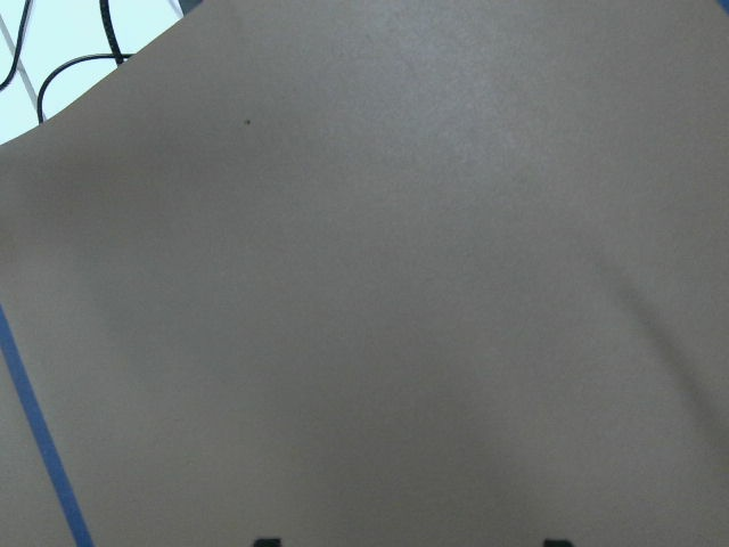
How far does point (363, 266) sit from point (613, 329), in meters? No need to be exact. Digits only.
0.11
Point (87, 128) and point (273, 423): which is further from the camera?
point (87, 128)
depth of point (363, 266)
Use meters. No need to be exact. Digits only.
0.25
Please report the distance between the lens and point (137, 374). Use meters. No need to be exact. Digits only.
0.28
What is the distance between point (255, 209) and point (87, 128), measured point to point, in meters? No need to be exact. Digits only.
0.12
